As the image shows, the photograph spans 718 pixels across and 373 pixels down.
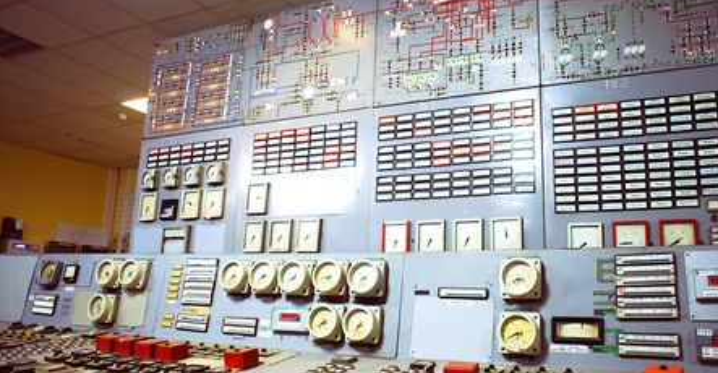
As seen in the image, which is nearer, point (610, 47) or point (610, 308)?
point (610, 308)

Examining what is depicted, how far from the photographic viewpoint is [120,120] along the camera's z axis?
610cm

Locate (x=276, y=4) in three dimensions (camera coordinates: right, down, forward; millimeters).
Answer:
(-540, -1213, 3575)

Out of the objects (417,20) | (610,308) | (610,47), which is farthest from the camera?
(417,20)

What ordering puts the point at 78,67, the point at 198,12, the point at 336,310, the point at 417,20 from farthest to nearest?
1. the point at 78,67
2. the point at 198,12
3. the point at 417,20
4. the point at 336,310

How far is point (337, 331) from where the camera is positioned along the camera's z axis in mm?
1956

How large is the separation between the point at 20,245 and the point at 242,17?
494cm

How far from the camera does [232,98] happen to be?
3.44 m

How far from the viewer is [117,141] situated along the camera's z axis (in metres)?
6.89

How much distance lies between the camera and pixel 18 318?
2884mm

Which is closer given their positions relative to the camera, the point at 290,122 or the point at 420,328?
the point at 420,328

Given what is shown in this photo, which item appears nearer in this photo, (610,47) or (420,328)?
(420,328)

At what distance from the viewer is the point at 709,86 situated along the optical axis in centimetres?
214

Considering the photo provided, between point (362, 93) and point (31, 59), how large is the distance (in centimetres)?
332

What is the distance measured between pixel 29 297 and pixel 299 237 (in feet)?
4.80

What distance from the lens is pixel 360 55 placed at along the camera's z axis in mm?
3041

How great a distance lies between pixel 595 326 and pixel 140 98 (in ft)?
16.4

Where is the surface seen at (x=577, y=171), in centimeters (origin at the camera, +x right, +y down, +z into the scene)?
(100, -7, 229)

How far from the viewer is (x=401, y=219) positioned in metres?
2.65

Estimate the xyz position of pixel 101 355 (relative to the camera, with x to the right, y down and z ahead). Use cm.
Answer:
(-94, 63, 196)

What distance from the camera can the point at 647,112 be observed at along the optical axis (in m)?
2.22

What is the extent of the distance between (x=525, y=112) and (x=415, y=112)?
582 mm

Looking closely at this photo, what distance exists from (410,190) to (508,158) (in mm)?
521
